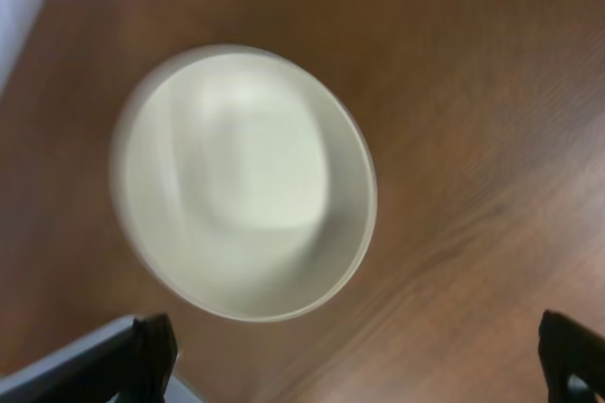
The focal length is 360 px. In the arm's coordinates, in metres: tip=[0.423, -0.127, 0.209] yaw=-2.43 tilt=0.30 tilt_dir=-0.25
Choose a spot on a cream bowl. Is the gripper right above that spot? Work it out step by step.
Cream bowl: pixel (245, 178)
Spot straight below the gripper: (395, 197)
Offset right in the picture ≈ -0.129 m
Offset up in the picture ≈ 0.014 m
Picture right, in the arm's axes = (cos(yaw), sin(yaw)) = (cos(-2.43), sin(-2.43)) = (-0.757, -0.653)
Picture up, in the arm's axes = (-sin(yaw), cos(yaw)) = (0.653, -0.757)
Move = offset right * picture right + offset up * picture up = -0.129 * (-0.757, -0.653) + 0.014 * (0.653, -0.757) = (0.107, 0.074) m
Target = tip + move = (0.423, -0.127) + (0.107, 0.074) = (0.530, -0.053) m
Length of the move = sqrt(0.107^2 + 0.074^2) = 0.130 m
Lined up (within 0.02 m)? 0.130 >= 0.02, so no
